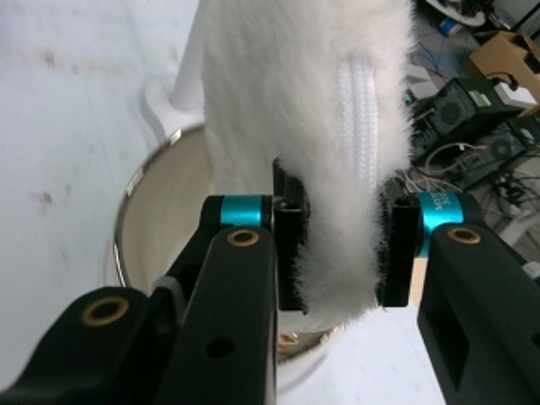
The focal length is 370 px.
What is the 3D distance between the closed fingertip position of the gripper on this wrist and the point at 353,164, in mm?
22

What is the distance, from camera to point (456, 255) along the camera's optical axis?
66 millimetres

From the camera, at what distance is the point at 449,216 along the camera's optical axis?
0.08 metres

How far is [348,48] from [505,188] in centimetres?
195.0

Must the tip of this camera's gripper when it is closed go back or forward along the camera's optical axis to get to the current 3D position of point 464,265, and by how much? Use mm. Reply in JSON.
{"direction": "back", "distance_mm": 48}

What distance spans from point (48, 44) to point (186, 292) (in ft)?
0.99

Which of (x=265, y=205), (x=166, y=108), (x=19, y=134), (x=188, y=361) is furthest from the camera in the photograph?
(x=166, y=108)

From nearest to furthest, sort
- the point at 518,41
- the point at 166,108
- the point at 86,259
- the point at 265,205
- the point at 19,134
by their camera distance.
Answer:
the point at 265,205 → the point at 86,259 → the point at 19,134 → the point at 166,108 → the point at 518,41

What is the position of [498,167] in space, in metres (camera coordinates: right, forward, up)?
(0.929, 1.405, 0.141)

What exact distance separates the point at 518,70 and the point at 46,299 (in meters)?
2.46

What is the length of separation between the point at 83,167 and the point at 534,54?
274.3 centimetres

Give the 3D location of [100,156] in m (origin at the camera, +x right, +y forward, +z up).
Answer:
(-0.118, 0.268, 0.033)

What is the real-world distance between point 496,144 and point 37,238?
1.59 metres

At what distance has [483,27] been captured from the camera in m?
2.50

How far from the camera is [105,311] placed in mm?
60

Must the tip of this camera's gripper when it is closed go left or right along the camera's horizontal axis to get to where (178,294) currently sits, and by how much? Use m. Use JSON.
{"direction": "left", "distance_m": 0.036}

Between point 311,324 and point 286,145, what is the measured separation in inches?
2.00

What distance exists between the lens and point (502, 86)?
1367mm

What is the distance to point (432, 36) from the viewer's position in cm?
227.4

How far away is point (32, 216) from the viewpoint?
0.760ft

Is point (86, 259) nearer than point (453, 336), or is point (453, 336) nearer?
point (453, 336)

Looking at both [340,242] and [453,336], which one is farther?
[340,242]

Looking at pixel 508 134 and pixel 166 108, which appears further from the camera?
pixel 508 134

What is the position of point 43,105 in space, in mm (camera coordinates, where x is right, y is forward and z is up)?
(-157, 270, 68)

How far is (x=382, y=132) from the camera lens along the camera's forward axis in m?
0.10

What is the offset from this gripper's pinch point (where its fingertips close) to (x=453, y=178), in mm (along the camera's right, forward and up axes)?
(789, 1437, 114)

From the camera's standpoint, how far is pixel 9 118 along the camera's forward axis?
0.841 ft
